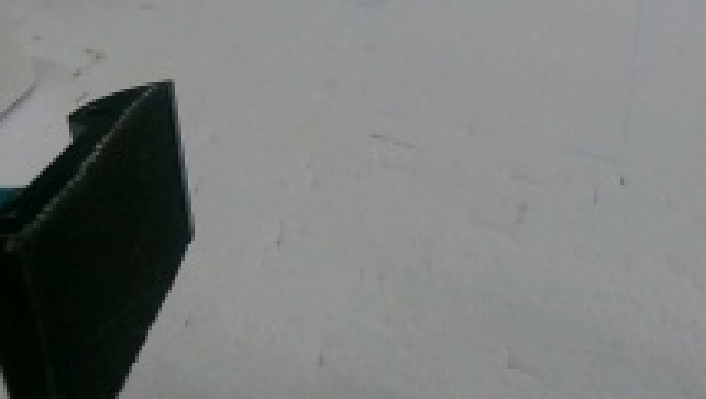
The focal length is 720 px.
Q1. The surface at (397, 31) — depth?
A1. 233 millimetres.

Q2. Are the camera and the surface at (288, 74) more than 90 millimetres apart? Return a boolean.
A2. True

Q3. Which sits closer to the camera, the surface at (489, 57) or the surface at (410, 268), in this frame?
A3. The surface at (410, 268).

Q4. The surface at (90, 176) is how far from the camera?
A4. 81 millimetres.

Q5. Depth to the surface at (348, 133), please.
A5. 196 millimetres.

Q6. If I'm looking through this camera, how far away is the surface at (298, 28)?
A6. 234 millimetres.

